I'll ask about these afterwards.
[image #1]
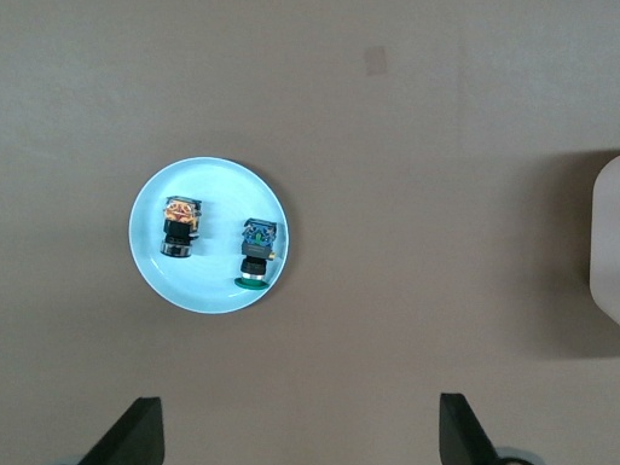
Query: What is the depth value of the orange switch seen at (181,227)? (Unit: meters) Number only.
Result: 0.533
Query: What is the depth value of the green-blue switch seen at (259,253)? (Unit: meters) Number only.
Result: 0.532
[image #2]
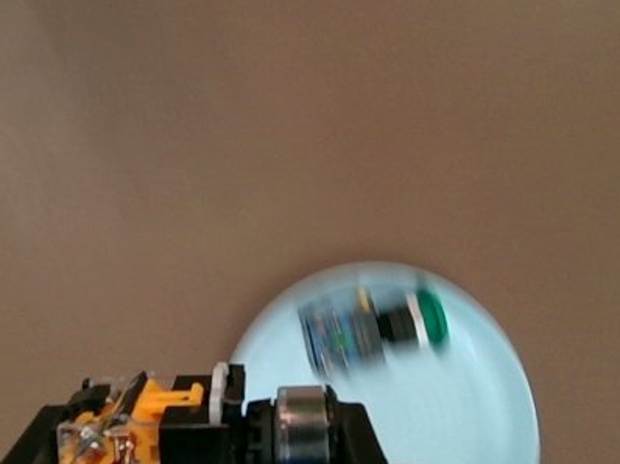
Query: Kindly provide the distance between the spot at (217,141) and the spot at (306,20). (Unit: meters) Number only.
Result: 0.099
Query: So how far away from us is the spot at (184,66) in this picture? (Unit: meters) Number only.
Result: 0.368
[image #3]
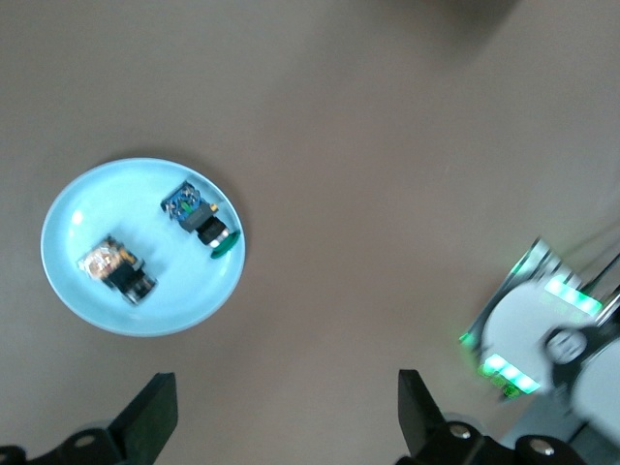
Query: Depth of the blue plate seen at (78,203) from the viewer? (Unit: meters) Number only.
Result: 0.349
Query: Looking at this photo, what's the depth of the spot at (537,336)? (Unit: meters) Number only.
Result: 0.514
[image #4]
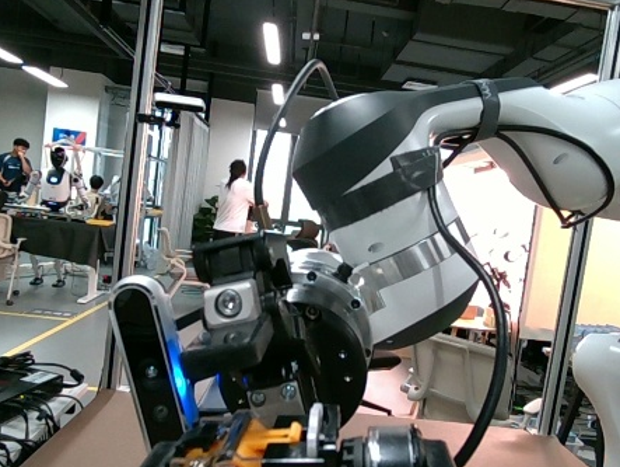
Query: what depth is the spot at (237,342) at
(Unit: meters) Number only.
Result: 0.242
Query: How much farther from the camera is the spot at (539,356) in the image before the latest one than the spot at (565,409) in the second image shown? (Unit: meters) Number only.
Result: 0.118
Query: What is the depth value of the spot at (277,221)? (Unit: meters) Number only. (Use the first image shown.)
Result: 0.549
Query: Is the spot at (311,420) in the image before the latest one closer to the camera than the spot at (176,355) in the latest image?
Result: Nope
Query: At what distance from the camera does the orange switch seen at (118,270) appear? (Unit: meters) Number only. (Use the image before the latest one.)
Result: 0.356
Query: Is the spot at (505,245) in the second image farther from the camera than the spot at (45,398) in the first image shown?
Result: Nope
